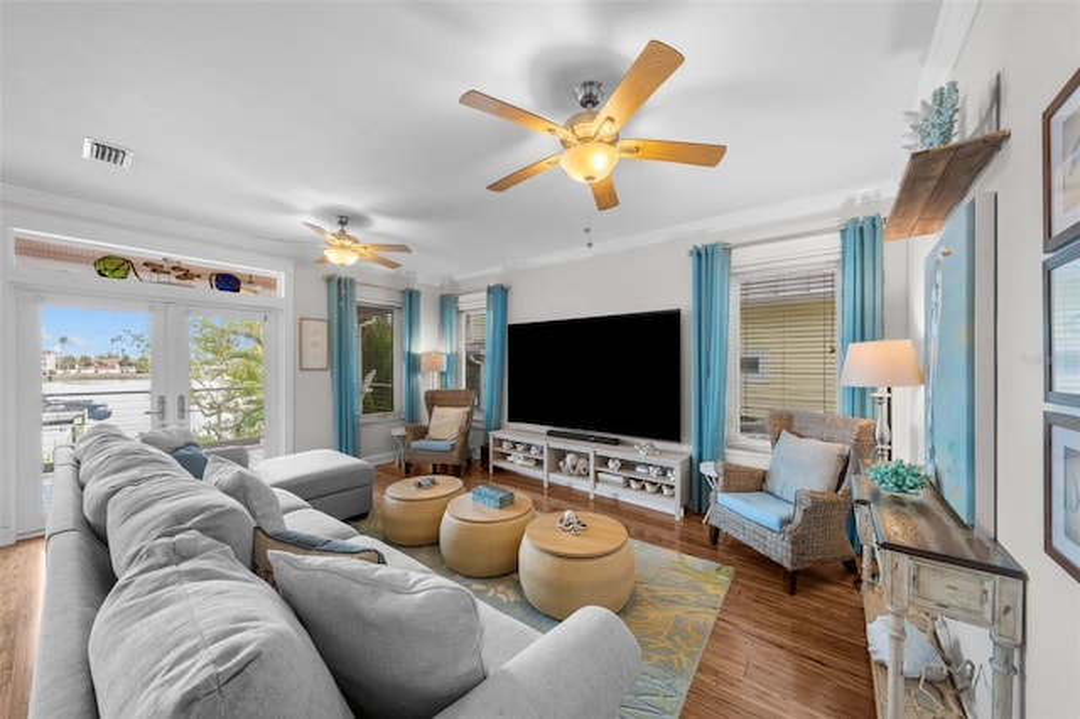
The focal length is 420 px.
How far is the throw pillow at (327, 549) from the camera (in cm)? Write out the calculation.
Opposite edges: (253, 551), (386, 563)
True span ≈ 36.5 cm
Span in the image = √((386 − 253)² + (563 − 551)²) = 134 px
Depth = focal length × true span ÷ span in the image = 420 × 36.5 ÷ 134 = 114.4 cm
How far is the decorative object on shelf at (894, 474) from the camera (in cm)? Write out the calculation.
Opposite edges: (867, 474), (928, 478)
True span ≈ 23.8 cm
Span in the image = √((928 − 867)² + (478 − 474)²) = 61 px
Depth = focal length × true span ÷ span in the image = 420 × 23.8 ÷ 61 = 163.9 cm
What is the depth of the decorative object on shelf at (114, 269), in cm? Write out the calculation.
Opposite edges: (92, 265), (137, 268)
True span ≈ 36.6 cm
Span in the image = √((137 − 92)² + (268 − 265)²) = 45 px
Depth = focal length × true span ÷ span in the image = 420 × 36.6 ÷ 45 = 341.6 cm
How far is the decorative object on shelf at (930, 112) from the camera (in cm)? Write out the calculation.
Opposite edges: (939, 85), (939, 147)
True span ≈ 20.6 cm
Span in the image = 147 − 85 = 62 px
Depth = focal length × true span ÷ span in the image = 420 × 20.6 ÷ 62 = 139.5 cm
